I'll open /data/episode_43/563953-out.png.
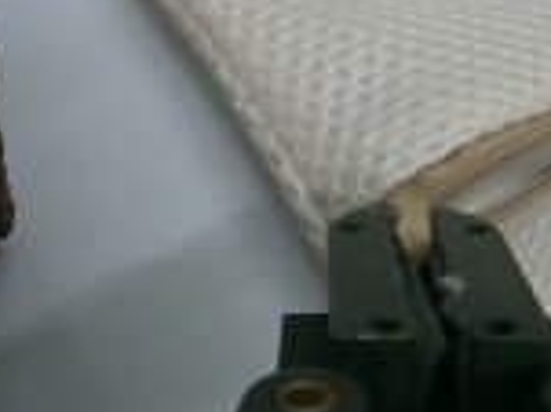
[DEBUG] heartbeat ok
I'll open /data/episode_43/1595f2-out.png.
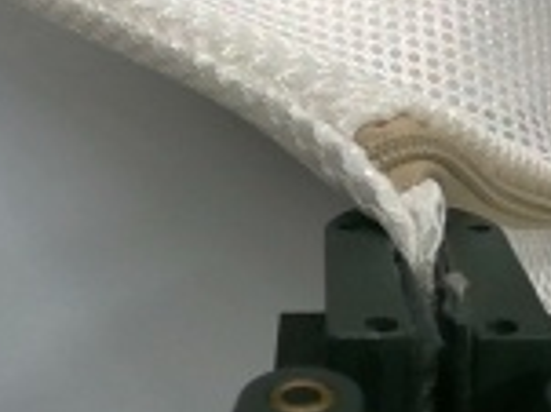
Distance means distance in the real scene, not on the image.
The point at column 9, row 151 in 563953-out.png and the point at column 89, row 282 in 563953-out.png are 25 mm apart.
